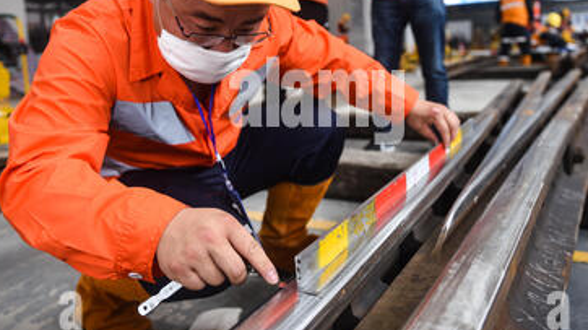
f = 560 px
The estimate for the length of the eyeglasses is 15.2 centimetres.
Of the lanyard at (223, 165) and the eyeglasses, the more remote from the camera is the lanyard.
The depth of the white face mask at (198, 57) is 86.5 centimetres.
